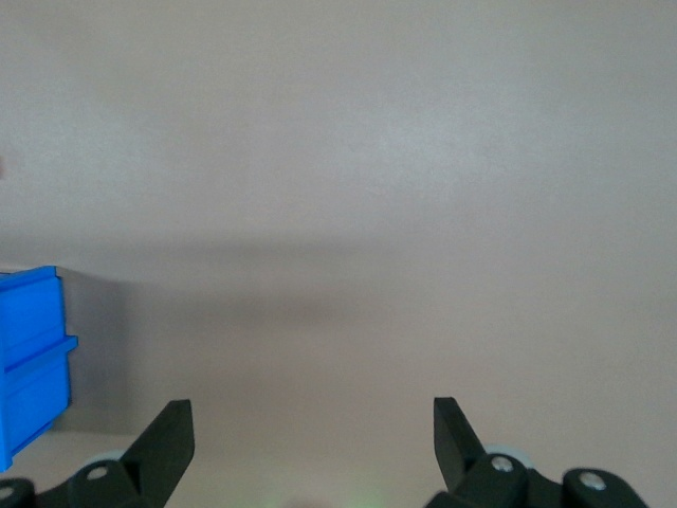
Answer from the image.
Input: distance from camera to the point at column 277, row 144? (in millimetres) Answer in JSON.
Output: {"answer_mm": 597}
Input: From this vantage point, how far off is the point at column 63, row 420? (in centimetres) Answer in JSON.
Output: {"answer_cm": 68.6}
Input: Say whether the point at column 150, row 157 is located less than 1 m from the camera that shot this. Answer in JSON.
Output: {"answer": true}
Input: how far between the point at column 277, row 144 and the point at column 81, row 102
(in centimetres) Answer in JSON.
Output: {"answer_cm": 29.7}
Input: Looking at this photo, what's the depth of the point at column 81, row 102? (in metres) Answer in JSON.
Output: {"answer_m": 0.598}
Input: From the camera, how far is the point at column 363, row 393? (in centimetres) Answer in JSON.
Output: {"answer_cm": 65.6}
